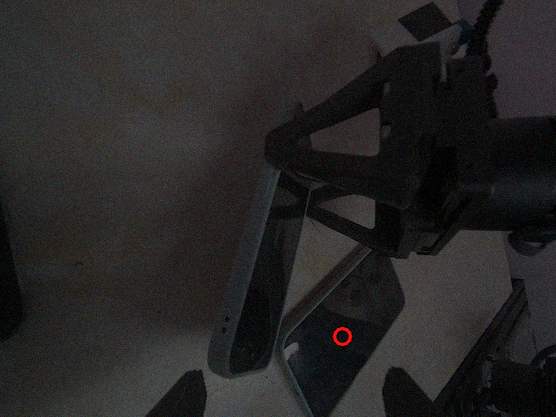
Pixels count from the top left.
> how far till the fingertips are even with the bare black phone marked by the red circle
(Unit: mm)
101
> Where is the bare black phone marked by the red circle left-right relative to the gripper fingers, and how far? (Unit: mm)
right: 42
